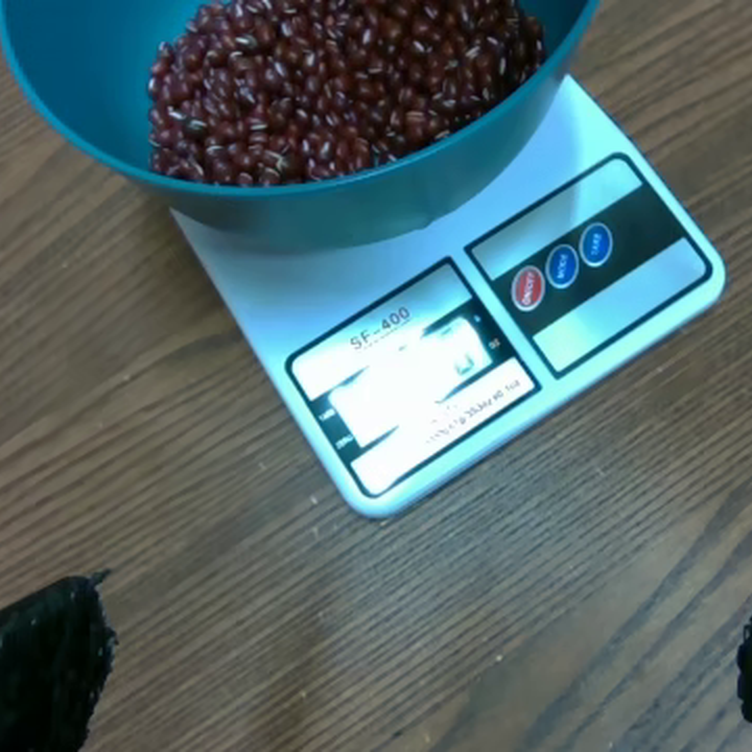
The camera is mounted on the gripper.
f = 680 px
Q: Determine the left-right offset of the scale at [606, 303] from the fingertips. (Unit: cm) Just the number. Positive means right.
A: 5.8
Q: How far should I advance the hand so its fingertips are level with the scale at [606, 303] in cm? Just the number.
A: 14.8
